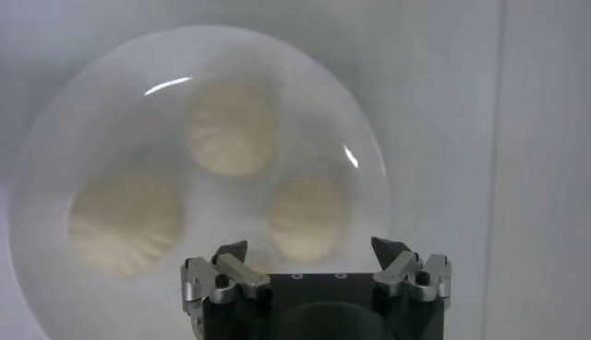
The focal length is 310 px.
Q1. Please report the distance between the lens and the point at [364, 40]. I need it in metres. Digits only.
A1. 0.331

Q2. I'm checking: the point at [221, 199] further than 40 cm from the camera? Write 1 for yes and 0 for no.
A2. 0

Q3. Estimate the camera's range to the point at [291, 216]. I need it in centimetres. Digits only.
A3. 30.1

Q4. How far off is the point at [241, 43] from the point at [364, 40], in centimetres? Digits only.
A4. 14.3

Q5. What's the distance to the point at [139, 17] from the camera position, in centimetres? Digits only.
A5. 26.0

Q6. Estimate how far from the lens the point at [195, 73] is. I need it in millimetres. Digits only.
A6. 261

